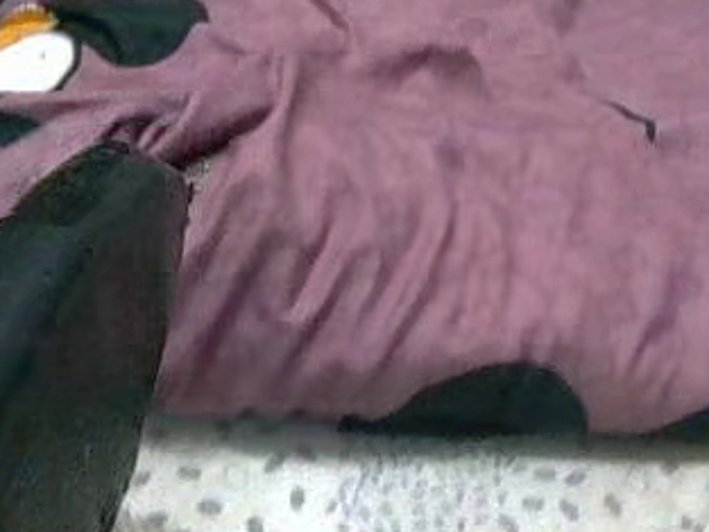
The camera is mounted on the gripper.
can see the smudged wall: nope
